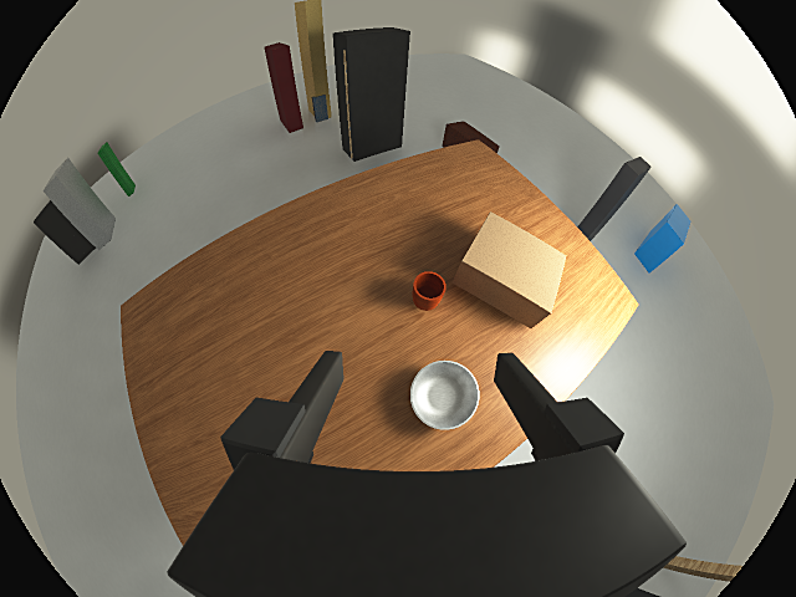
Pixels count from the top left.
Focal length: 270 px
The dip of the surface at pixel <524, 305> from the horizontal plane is 89 deg.
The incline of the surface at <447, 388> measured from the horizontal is 0 deg.
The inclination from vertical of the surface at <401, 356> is 90 deg.
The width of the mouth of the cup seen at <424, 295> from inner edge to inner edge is 5 cm.
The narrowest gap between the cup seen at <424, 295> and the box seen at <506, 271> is 4 cm.
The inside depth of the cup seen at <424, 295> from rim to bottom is 5 cm.
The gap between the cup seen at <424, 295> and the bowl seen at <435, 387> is 10 cm.
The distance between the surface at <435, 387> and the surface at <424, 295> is 18 cm.
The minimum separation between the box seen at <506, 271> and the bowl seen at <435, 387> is 15 cm.
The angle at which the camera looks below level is 64 deg.
